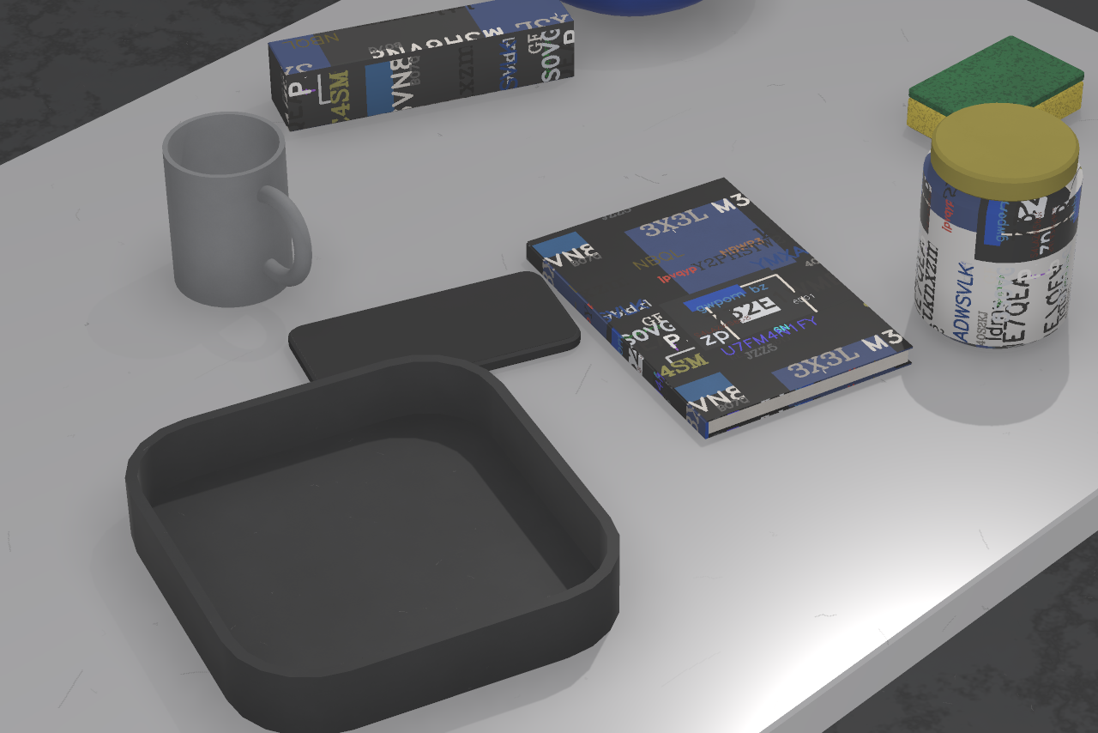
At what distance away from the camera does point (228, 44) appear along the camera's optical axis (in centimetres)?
370.6

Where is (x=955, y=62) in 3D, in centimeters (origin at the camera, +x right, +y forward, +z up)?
(25.4, 205.0, 19.0)

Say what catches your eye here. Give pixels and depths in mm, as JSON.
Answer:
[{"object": "phone", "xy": [443, 328], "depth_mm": 1813}, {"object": "jar", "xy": [998, 225], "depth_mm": 1752}]

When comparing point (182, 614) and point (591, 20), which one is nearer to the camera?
point (182, 614)

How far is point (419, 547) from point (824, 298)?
0.300 meters

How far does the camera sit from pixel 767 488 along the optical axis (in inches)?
67.35

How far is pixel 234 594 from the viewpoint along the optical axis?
1.642 metres

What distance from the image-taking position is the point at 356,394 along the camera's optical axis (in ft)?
5.697

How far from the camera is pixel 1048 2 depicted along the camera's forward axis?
376.6 centimetres

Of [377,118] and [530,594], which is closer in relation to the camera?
[530,594]

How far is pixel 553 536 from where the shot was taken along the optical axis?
1676mm

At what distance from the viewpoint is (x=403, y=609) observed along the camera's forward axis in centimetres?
163.1

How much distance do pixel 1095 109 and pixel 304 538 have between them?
2.019ft

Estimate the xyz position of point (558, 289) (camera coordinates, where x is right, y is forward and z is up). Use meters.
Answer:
(0.006, 1.854, 0.043)

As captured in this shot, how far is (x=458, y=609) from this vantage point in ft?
5.350

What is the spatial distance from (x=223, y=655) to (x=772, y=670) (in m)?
0.266

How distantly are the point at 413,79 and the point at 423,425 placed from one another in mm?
323

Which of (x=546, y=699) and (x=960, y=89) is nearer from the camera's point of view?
(x=546, y=699)
